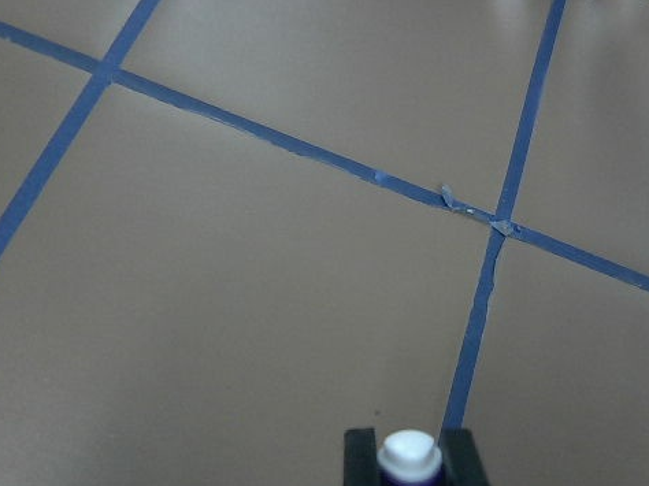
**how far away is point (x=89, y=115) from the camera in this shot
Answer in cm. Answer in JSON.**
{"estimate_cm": 35.8}

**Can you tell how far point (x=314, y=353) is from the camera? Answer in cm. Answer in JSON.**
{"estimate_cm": 32.9}

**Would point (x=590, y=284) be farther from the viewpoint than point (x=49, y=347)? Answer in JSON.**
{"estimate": true}

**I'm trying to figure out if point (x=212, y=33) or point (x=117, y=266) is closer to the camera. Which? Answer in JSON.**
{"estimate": "point (x=117, y=266)"}

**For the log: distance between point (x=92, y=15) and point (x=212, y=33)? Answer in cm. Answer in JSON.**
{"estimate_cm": 7.0}

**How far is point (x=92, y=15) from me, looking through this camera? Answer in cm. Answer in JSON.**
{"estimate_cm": 38.3}

